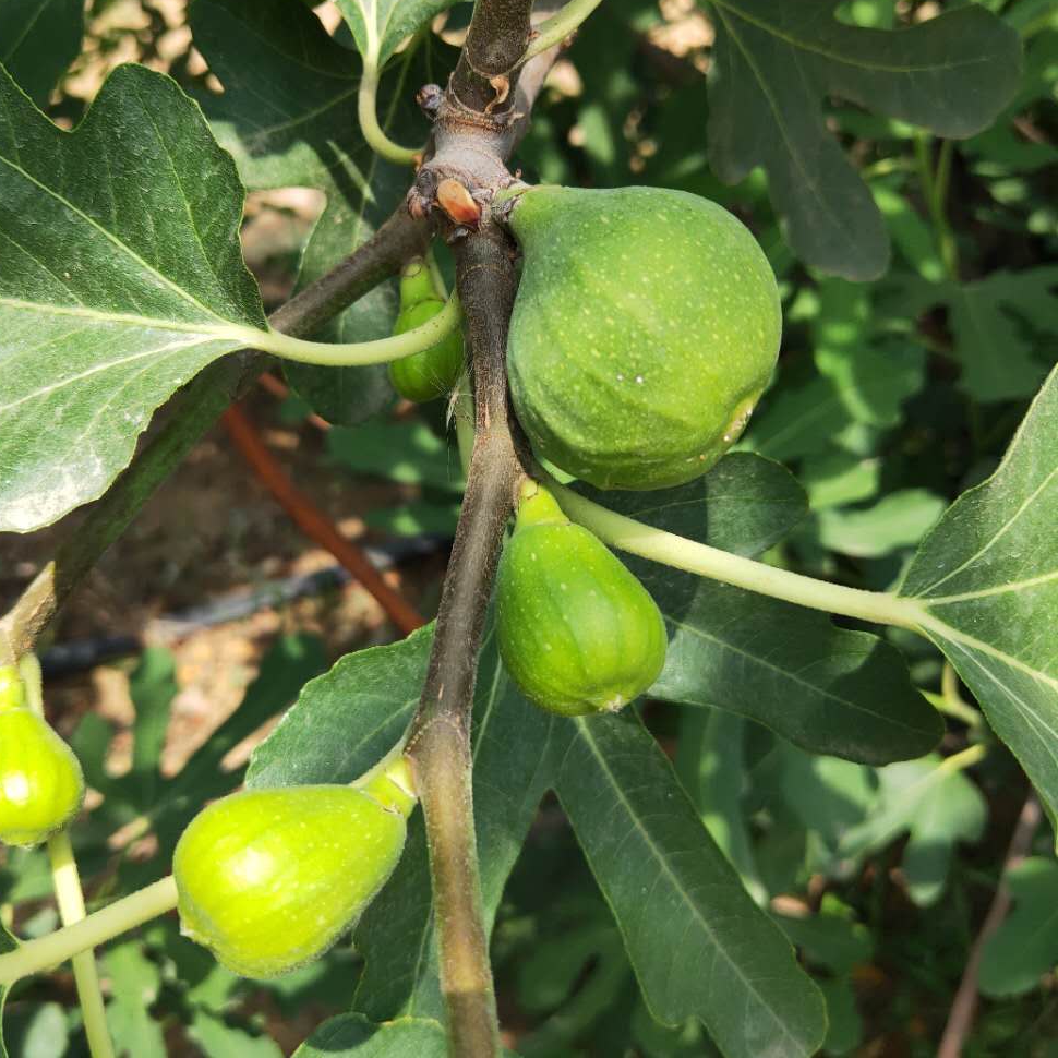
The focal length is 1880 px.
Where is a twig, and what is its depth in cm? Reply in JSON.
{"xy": [490, 482], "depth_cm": 28.3}
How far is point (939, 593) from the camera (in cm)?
30.4
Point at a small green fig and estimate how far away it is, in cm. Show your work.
Position in the image: (637, 333)
Edge pixels: (624, 189), (651, 488)
Size in the image = sqrt((651 - 624)^2 + (488 - 189)^2) = 300 px
Real size: about 4.5 cm
Distance = focal length * real size / size in the image = 1880 * 4.5 / 300 = 28.2 cm
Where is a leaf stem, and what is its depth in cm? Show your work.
Position in the image: (734, 565)
Edge pixels: (546, 483), (918, 625)
Size in the image = sqrt((918 - 546)^2 + (625 - 483)^2) = 398 px
Real size: about 6.2 cm
Distance = focal length * real size / size in the image = 1880 * 6.2 / 398 = 29.3 cm
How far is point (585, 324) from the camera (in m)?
0.278
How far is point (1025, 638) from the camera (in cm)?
29.5
